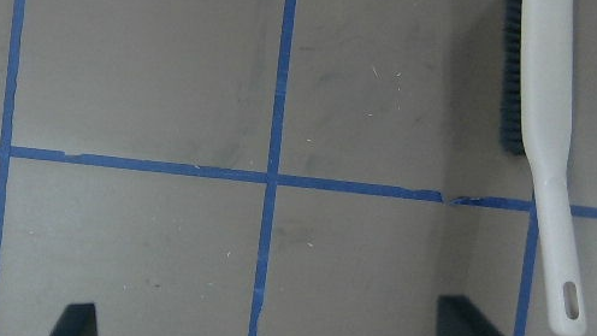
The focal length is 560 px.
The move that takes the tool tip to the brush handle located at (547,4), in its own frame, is 24 cm right, 11 cm up and 29 cm forward.
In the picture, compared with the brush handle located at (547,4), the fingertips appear lower.
